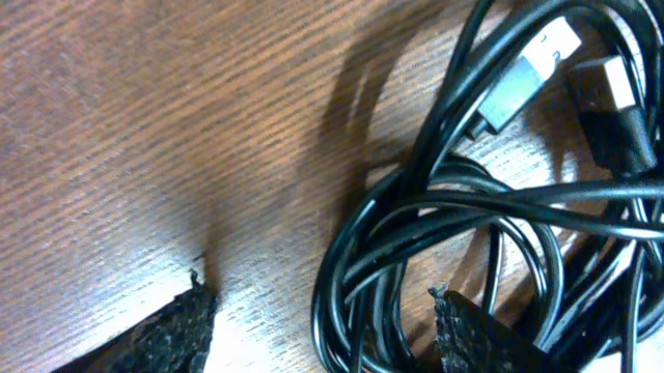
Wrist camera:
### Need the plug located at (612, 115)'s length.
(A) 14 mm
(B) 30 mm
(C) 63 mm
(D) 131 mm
(B) 30 mm

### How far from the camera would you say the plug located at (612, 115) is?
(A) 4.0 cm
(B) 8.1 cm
(B) 8.1 cm

